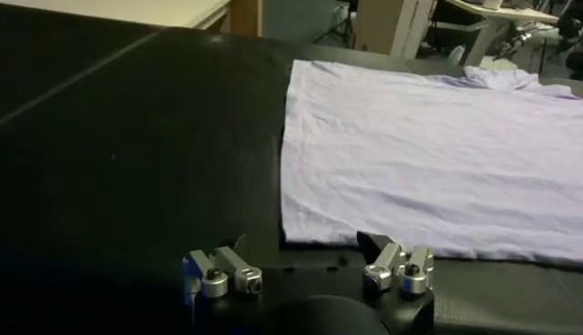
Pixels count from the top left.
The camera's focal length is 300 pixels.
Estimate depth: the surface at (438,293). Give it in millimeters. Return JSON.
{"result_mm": 218}
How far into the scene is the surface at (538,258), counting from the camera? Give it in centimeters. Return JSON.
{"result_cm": 24.9}
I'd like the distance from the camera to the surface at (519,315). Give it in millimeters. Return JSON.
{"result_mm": 211}
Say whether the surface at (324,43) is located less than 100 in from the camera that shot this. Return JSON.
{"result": false}
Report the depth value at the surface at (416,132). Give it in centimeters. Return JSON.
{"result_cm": 39.5}
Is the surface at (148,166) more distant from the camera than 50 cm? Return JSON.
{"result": false}
